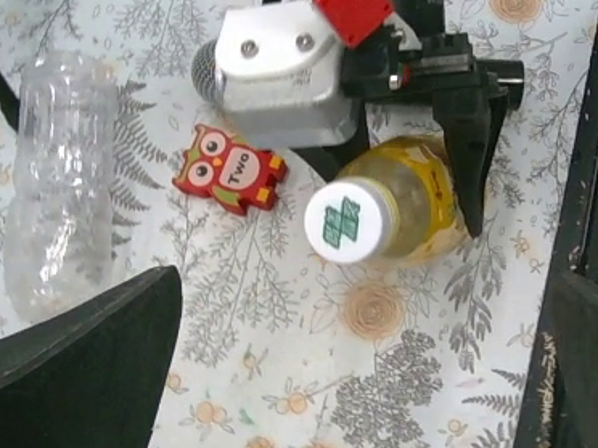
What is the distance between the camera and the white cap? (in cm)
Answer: I'd say 21.8 centimeters.
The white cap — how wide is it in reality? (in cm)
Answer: 3.3 centimeters or so.
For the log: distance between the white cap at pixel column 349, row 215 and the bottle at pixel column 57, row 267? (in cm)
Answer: I'd say 29.7 centimeters.
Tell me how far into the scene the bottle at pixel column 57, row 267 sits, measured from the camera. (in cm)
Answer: Looks like 42.7 centimeters.
